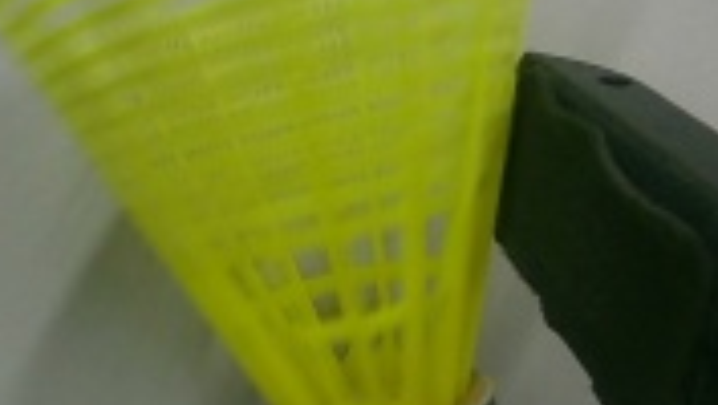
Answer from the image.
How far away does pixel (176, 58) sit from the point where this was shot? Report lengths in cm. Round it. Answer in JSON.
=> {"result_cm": 9}
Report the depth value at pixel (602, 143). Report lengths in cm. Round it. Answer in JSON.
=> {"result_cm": 9}
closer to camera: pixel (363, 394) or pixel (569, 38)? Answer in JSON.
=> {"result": "pixel (363, 394)"}
